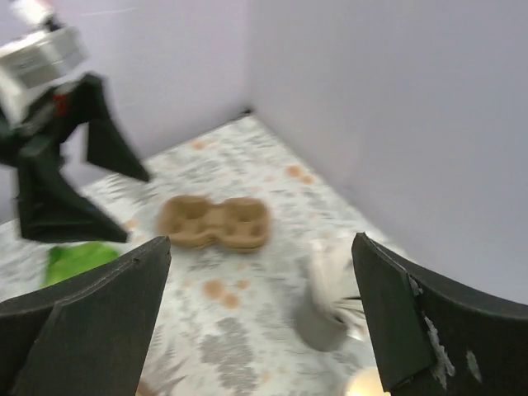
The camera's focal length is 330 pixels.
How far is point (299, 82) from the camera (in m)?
0.747
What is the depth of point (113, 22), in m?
0.598
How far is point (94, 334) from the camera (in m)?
0.083
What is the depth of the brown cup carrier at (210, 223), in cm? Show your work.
Actual span ≈ 21.2 cm
Endpoints: (157, 222), (269, 225)
Apparent span = √((269 - 157)² + (225 - 222)²) = 112 px
Distance = focal length × actual span / apparent span = 330 × 21.2 / 112 = 62.5 cm
